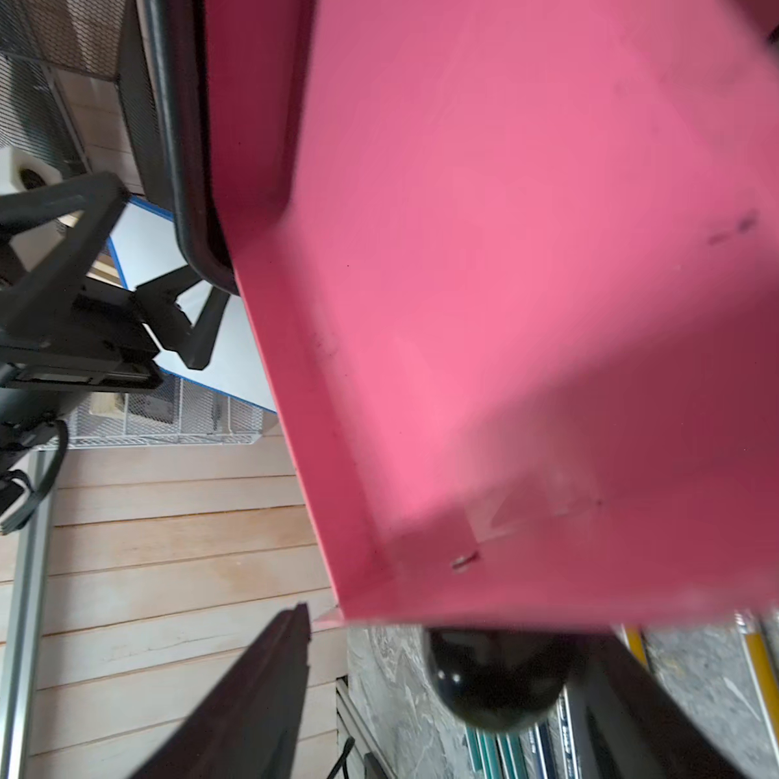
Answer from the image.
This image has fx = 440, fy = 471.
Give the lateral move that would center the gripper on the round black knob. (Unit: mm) Right by 9 mm
